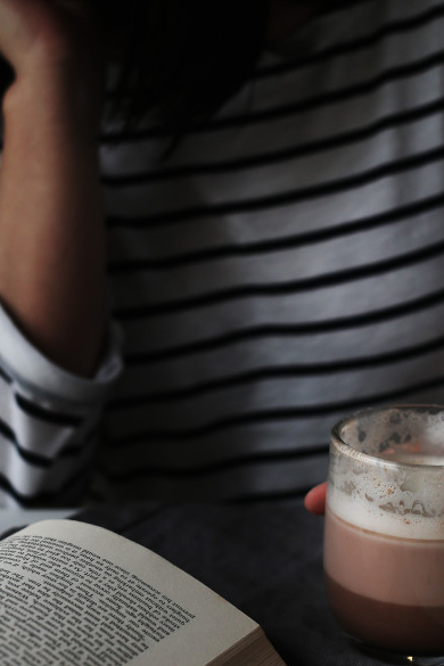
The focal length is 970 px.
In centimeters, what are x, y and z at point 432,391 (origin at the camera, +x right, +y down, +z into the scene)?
(23, 6, 108)

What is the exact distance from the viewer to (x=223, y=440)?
3.58ft

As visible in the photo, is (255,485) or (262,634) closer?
(262,634)

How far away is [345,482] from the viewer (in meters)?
0.58

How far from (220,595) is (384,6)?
0.70m

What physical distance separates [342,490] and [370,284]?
1.58ft

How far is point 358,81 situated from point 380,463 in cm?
60

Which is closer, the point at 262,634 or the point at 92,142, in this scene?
the point at 262,634

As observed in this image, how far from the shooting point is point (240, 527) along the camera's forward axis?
765mm

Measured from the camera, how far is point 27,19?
94 cm

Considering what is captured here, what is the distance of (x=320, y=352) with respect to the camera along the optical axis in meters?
1.05

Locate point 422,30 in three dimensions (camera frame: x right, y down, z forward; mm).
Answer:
(214, -322, 1046)

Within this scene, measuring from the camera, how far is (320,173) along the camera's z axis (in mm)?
1040

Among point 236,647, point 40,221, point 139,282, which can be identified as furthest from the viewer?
point 139,282

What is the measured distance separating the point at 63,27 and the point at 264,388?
1.40 feet

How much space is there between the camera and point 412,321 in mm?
1047

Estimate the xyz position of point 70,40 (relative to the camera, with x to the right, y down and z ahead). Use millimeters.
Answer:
(-149, -286, 953)

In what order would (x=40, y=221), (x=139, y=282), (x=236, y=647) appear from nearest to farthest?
(x=236, y=647), (x=40, y=221), (x=139, y=282)

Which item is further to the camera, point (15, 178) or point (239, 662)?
point (15, 178)

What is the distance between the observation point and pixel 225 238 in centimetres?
105

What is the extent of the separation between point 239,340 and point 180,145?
221 millimetres

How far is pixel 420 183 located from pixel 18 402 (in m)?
0.48

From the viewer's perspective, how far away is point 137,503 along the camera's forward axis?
0.79m
